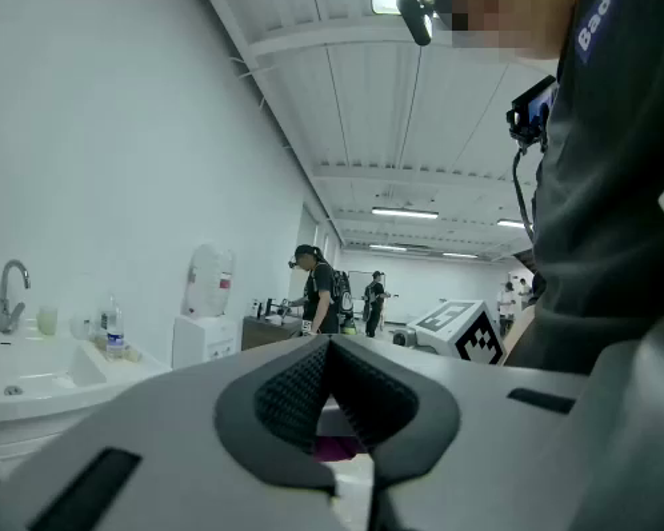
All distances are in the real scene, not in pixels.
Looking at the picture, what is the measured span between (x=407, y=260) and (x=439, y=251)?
31.65 inches

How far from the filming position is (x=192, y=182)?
1.067 metres

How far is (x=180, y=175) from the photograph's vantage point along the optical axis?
0.967 meters

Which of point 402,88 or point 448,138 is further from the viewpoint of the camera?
point 448,138

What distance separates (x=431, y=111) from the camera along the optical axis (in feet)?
5.060

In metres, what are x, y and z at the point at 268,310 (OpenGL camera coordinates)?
(-0.706, -0.511, -2.204)

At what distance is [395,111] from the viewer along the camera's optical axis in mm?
1638

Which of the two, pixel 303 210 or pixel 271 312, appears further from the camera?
pixel 303 210

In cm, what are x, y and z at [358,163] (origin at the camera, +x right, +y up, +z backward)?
(38.3, 147.3, -265.9)

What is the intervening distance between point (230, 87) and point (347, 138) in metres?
1.468

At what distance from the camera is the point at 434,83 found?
121.8 cm

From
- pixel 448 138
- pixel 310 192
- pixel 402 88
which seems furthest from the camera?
pixel 310 192

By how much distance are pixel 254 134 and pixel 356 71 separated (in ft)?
3.592

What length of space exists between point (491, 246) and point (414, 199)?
9.050ft

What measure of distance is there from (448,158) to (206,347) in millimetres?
3158

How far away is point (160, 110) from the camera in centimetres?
68.9

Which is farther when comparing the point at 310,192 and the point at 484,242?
the point at 484,242

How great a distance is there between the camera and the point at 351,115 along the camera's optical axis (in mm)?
1785

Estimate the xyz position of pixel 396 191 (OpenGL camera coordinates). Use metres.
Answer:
(1.124, 1.261, -3.215)

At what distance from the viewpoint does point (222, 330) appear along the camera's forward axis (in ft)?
3.776

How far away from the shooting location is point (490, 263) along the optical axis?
14.362 ft

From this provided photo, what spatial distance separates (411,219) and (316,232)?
2030 millimetres

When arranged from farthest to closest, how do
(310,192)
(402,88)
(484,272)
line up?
(484,272) > (310,192) > (402,88)
